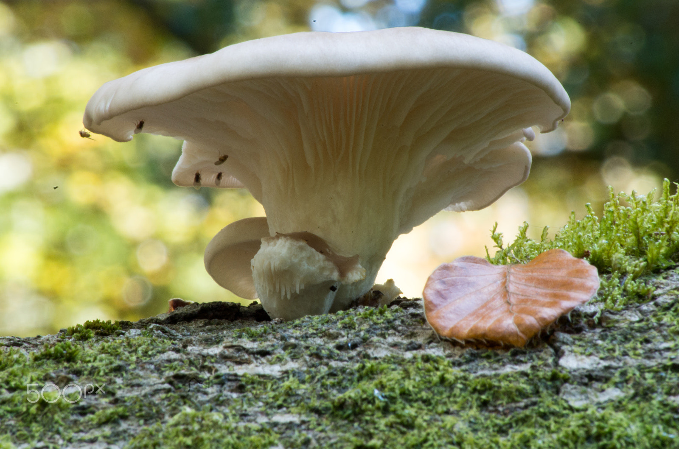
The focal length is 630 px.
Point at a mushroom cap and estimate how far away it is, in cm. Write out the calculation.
Location: (345, 129)
Edge pixels: (90, 129), (555, 125)
Span in the image = √((555 - 90)² + (129 - 125)²) = 465 px
Actual span ≈ 13.0 cm
Depth = focal length × actual span / span in the image = 630 × 13.0 / 465 = 17.6 cm
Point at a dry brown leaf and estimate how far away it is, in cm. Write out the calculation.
Location: (506, 296)
Edge pixels: (424, 309), (598, 281)
Span in the image = √((598 - 424)² + (309 - 281)²) = 176 px
Actual span ≈ 3.7 cm
Depth = focal length × actual span / span in the image = 630 × 3.7 / 176 = 13.2 cm
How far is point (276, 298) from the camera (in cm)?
17.9
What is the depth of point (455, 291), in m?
0.138
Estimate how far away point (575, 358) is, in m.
0.121
